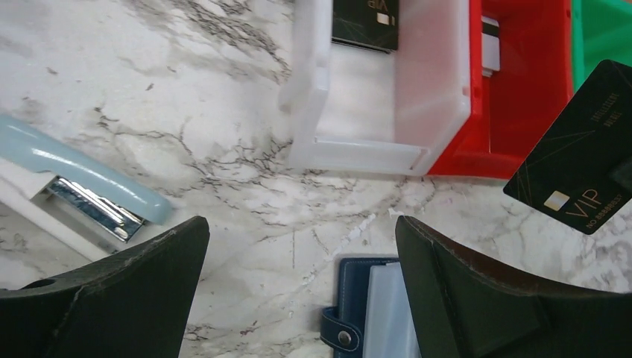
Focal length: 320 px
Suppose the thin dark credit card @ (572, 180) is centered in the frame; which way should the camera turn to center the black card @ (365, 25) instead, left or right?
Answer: left
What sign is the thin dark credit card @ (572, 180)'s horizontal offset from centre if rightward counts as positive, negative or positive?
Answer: positive
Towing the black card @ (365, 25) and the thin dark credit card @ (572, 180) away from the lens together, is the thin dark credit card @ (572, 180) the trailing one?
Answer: yes
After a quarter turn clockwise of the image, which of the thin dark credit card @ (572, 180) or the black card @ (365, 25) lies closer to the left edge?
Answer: the thin dark credit card
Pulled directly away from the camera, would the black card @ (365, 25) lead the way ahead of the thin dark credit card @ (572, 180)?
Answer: yes
